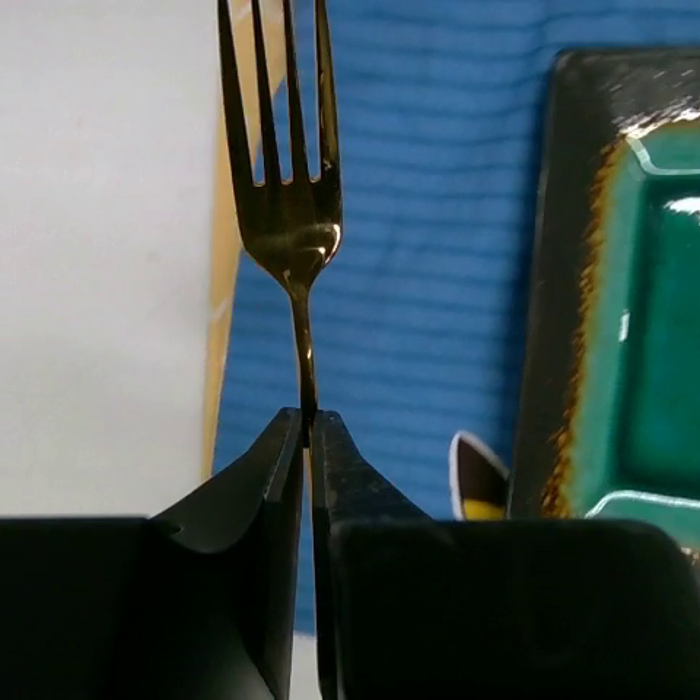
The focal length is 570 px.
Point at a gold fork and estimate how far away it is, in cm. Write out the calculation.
Pixel: (288, 218)
Edges: (240, 224), (340, 216)
Size in the image = √((340 - 240)² + (224 - 216)²) = 100 px
Actual size ≈ 2.3 cm
Distance = focal length · actual size / size in the image = 570 · 2.3 / 100 = 13.1 cm
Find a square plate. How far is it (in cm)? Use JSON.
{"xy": [656, 400], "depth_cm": 22.1}
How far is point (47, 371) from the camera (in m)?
0.294
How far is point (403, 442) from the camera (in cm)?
25.3
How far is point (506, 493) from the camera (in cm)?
24.5
